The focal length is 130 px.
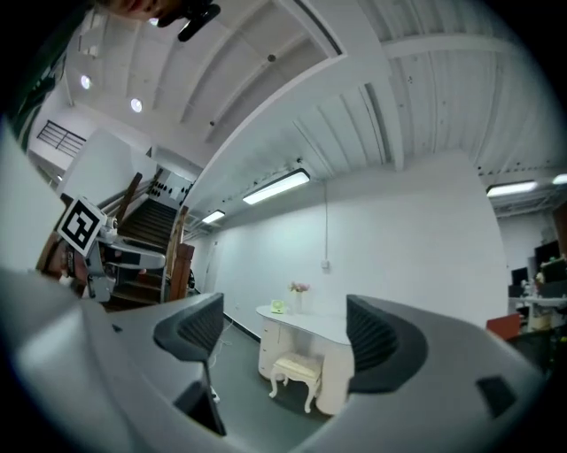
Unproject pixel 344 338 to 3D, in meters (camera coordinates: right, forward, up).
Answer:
(0.407, 0.708, -0.764)

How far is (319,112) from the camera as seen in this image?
107.6cm

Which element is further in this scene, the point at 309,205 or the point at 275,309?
the point at 309,205

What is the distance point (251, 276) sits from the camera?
7.786 feet

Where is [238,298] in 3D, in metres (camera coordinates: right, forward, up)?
(-0.905, 2.392, -1.431)

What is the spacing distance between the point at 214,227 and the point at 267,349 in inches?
175.58

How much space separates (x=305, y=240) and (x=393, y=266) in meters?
1.141

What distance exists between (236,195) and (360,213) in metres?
2.359

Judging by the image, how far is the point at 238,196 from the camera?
2783mm

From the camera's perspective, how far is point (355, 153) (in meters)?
1.451

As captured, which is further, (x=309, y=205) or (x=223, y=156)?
(x=309, y=205)

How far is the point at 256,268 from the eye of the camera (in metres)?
2.347

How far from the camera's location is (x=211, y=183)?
6.574ft

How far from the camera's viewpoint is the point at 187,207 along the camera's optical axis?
299.2 centimetres

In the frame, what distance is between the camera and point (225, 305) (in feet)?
8.592

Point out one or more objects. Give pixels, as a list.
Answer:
- stool [297,372]

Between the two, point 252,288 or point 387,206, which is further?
point 252,288

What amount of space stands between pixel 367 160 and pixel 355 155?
0.626ft
